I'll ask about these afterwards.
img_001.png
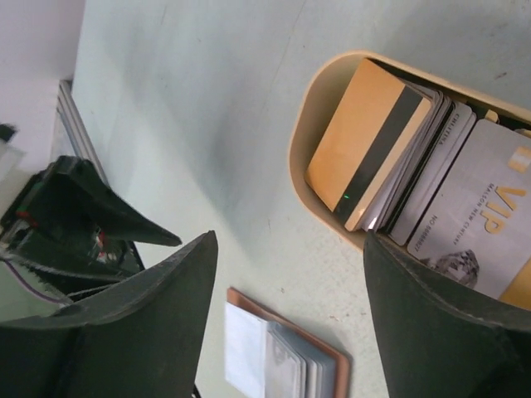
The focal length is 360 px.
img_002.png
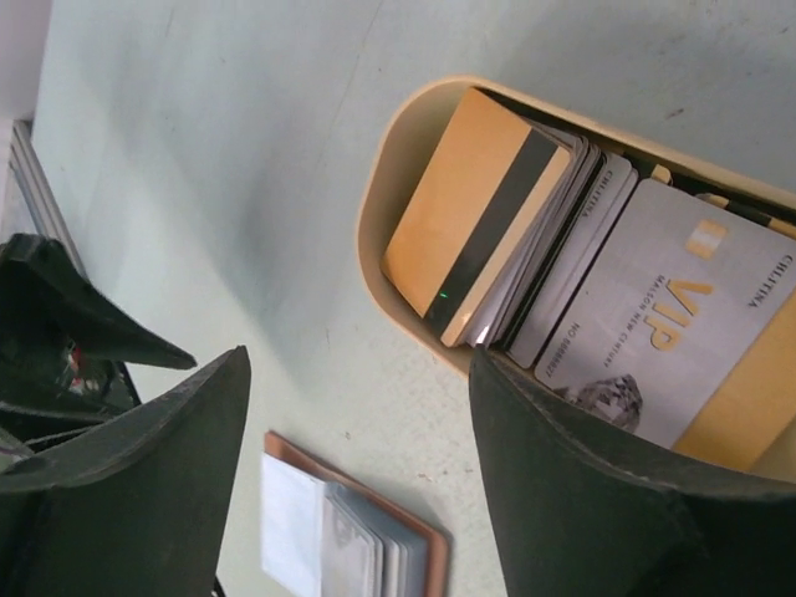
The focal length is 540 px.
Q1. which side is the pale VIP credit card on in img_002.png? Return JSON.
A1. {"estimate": "right"}

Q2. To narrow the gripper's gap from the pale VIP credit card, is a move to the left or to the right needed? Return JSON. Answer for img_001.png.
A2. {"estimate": "right"}

